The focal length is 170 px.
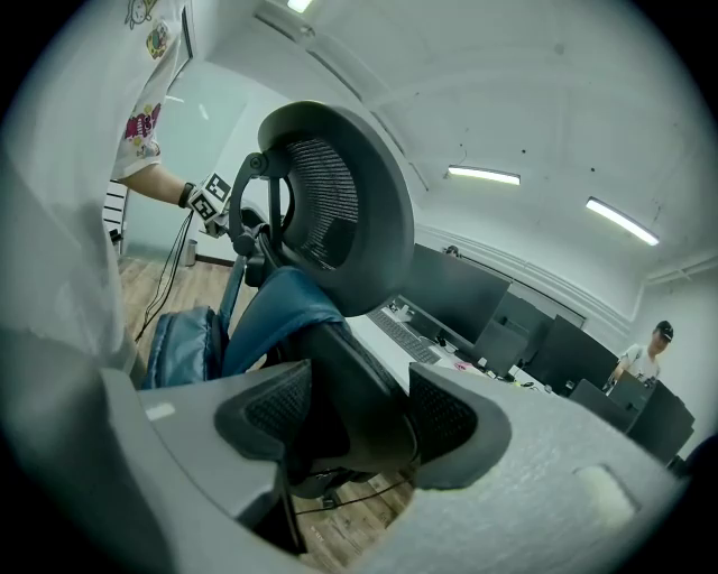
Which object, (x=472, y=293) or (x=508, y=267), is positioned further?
(x=508, y=267)

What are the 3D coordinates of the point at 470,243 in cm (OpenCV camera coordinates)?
(222.7, -80.7, 300.9)

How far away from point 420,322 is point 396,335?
0.752 feet

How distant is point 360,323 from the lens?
73.1 centimetres

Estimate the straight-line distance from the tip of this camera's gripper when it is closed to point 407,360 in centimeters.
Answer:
55.3

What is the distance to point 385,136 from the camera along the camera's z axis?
266.5 cm

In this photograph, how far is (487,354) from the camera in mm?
734

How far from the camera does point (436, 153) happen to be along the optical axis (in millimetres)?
2675

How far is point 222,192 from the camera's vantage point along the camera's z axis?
0.28 metres

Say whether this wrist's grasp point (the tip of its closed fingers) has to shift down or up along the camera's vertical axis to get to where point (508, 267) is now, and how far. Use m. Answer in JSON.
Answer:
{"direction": "up", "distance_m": 0.361}

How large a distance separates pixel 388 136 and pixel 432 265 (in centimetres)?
339.9

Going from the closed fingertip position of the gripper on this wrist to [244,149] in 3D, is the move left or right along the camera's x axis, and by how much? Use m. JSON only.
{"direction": "left", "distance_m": 1.569}

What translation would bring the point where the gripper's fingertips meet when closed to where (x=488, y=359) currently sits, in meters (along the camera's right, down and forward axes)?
(0.683, 0.344, 0.614)

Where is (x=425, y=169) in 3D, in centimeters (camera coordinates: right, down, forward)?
(152.7, -264.7, 334.8)

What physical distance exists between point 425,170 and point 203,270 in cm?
461.9

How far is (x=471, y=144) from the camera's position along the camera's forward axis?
78.22 inches

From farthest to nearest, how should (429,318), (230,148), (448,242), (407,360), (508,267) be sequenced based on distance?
1. (448,242)
2. (508,267)
3. (230,148)
4. (429,318)
5. (407,360)

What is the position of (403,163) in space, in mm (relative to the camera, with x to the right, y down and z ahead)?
(954, -2656, 3199)

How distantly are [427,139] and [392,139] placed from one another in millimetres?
731

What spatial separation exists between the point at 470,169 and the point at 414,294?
8.260ft

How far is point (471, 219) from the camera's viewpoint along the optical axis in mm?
3058

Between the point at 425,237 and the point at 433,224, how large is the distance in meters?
0.39

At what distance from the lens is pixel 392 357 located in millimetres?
567

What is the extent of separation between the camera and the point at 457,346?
2.745 feet

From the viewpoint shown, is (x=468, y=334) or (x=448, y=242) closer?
(x=468, y=334)

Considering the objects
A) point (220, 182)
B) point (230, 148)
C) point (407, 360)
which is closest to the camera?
point (220, 182)

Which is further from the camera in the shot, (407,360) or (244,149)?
(244,149)
